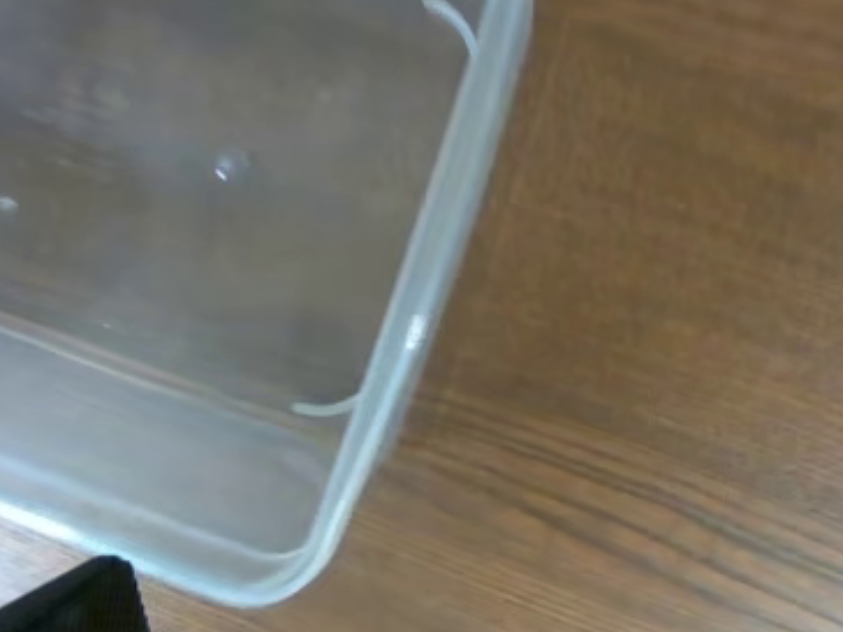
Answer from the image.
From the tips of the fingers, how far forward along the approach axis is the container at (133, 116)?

About 20.4 centimetres, forward only.

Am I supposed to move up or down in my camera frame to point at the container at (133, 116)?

Up, as the camera sees it.

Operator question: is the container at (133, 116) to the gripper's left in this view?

Yep.

